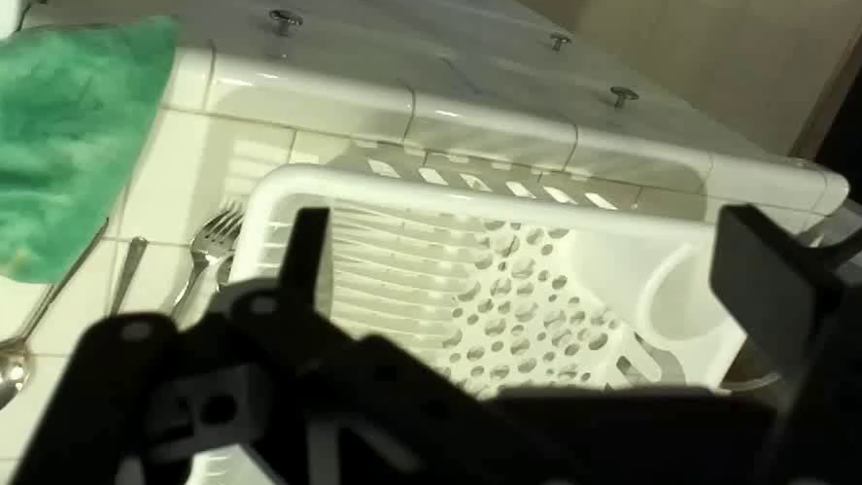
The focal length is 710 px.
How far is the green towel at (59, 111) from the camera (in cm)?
50.7
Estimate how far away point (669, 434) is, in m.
0.09
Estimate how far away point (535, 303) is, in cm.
68.1
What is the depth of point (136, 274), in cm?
55.6
